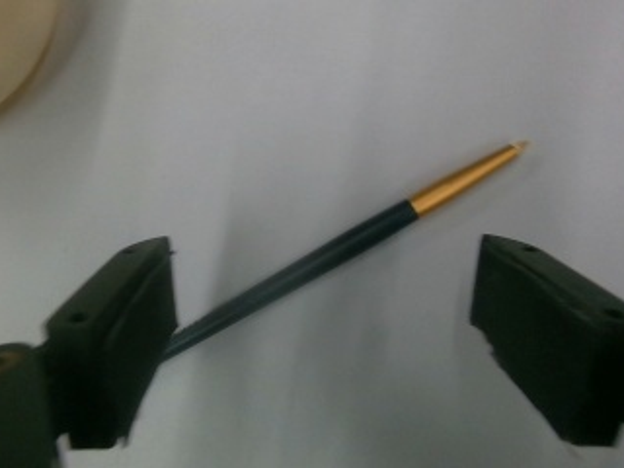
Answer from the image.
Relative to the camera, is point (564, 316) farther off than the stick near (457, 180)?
No.
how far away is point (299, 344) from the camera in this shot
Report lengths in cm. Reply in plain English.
In camera coordinates, point (299, 344) has a depth of 13.3 centimeters.
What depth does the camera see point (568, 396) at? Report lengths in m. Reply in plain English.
Point (568, 396) sits 0.073 meters from the camera.
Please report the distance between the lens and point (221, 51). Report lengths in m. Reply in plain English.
The distance from the camera to point (221, 51) is 0.137 meters.
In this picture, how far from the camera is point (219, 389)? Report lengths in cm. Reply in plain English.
From the viewpoint of this photo, point (219, 389) is 13.2 centimeters away.
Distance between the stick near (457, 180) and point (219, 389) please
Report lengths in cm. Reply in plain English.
The stick near (457, 180) and point (219, 389) sit about 9.8 centimeters from each other.
